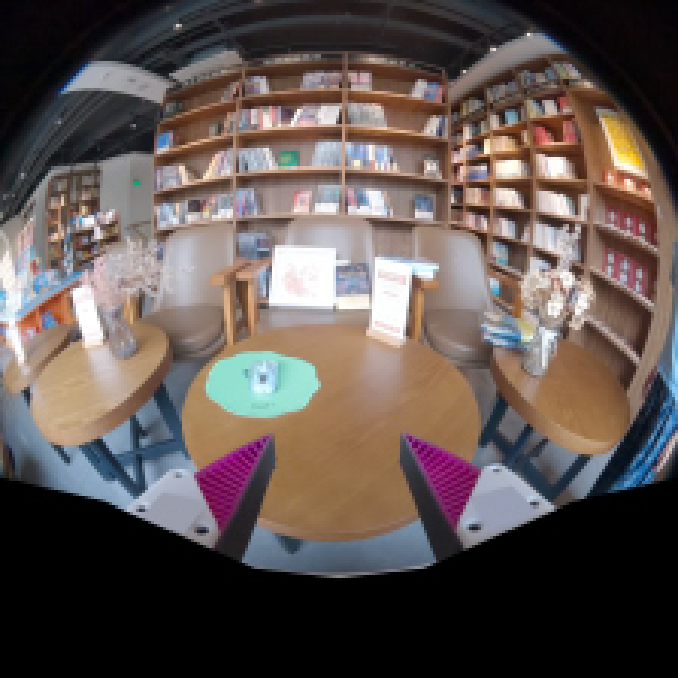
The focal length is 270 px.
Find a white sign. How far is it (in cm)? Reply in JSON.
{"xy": [301, 276], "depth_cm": 119.6}
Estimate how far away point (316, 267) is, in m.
1.200
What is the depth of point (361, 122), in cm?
152.6
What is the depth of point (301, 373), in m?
0.571
